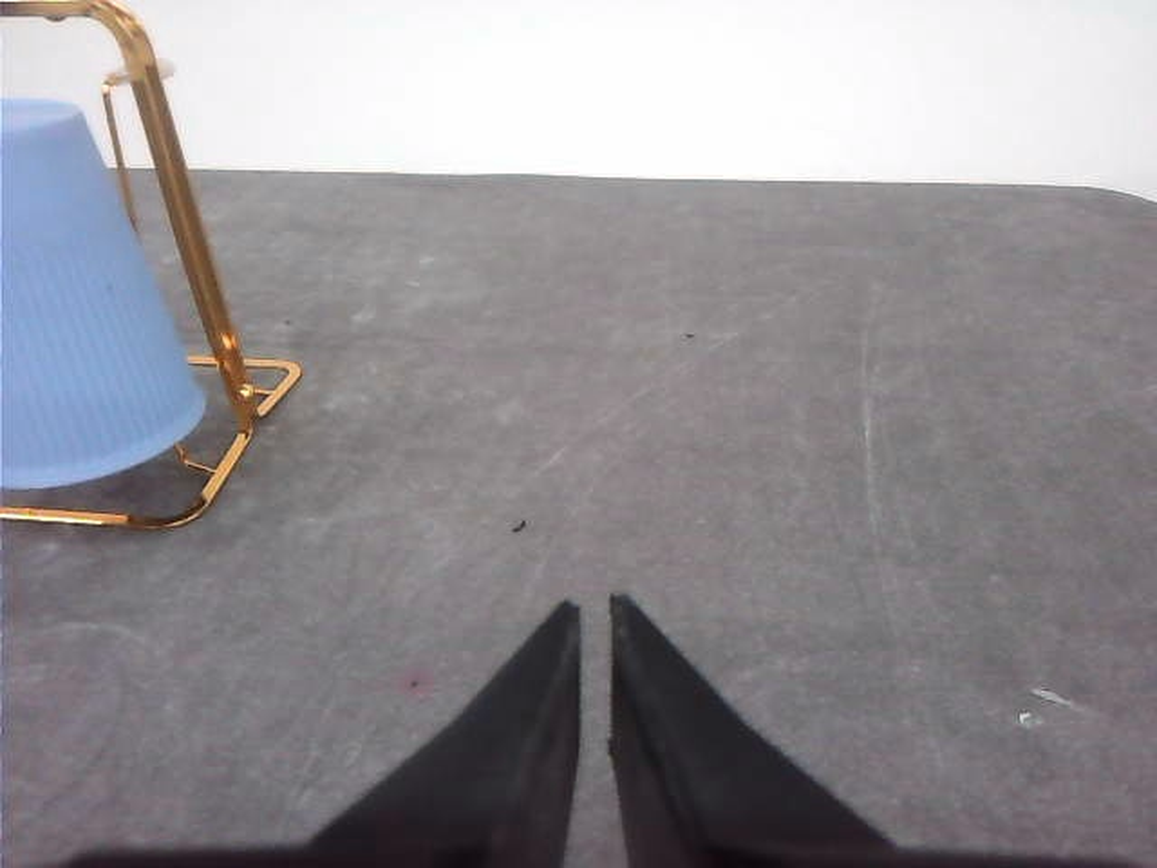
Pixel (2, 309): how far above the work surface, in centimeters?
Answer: 9.8 centimetres
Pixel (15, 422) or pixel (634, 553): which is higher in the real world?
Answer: pixel (15, 422)
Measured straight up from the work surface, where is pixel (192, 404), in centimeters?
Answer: 4.4 centimetres
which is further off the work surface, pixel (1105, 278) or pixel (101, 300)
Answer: pixel (101, 300)
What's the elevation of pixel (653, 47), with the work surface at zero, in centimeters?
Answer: 9.8 centimetres
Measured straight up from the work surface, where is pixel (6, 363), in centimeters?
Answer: 8.2 centimetres
